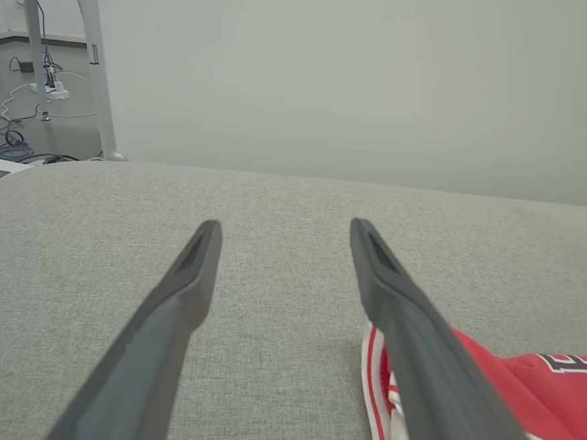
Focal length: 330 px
<question>depth of the spot at column 273, row 337
[mm]</question>
<answer>235 mm</answer>
<question>Depth check: which is nearer the camera, the spot at column 242, row 331 or the spot at column 229, row 29?</question>
<answer>the spot at column 242, row 331</answer>
<question>Depth reading at the spot at column 466, row 119, in mm?</question>
<answer>649 mm</answer>
